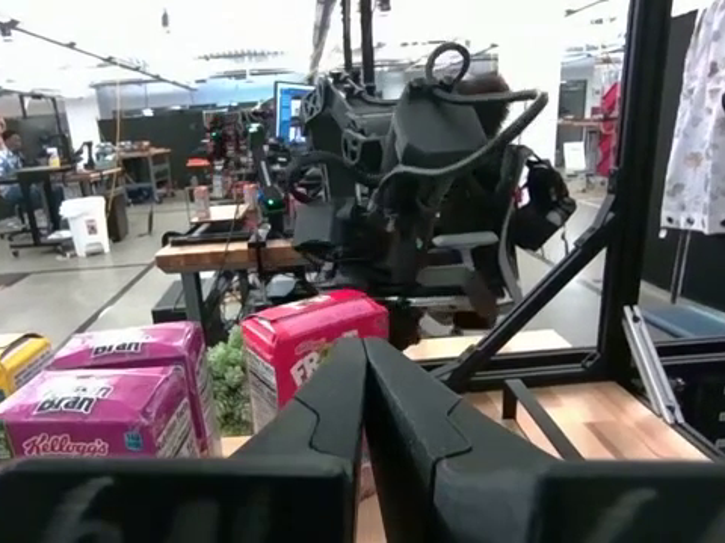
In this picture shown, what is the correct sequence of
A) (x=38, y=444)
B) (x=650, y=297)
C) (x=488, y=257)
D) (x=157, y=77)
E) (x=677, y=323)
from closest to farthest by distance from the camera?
(x=38, y=444)
(x=488, y=257)
(x=677, y=323)
(x=650, y=297)
(x=157, y=77)

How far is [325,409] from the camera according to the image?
0.069 m

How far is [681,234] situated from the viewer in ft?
10.341

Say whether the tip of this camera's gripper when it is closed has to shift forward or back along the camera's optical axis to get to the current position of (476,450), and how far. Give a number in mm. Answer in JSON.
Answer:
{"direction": "back", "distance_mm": 49}

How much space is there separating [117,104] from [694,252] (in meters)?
5.033

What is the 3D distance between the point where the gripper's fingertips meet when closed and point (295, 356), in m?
0.138

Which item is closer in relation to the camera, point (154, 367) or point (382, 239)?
point (154, 367)

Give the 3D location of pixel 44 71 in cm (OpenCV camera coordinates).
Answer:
(-310.9, -195.9, 450.8)

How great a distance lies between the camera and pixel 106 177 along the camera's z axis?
193.42 inches

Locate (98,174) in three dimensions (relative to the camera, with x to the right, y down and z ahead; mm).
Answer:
(-2736, -1011, 4846)

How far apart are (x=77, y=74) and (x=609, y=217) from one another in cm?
538.9

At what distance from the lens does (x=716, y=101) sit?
2762 mm

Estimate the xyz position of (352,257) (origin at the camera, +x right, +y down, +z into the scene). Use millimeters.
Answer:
(-8, -10, 346)

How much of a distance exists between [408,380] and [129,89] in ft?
18.369

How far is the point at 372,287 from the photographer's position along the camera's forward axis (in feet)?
1.193

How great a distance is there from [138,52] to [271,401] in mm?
5398

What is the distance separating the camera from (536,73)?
16.180 ft

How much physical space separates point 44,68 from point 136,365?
5.604m

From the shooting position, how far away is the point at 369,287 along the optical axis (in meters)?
0.363

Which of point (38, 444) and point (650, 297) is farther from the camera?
point (650, 297)

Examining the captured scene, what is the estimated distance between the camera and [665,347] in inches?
29.88

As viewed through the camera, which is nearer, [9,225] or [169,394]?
[169,394]

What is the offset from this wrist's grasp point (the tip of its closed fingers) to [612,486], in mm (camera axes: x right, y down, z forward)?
(17, -4, -73)

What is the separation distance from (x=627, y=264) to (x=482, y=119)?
1.314 feet

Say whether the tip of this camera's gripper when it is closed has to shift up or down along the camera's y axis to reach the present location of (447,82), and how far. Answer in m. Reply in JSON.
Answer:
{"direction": "up", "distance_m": 0.161}

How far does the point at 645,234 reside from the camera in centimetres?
65.8

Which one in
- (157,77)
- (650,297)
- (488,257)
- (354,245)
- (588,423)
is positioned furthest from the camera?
(157,77)
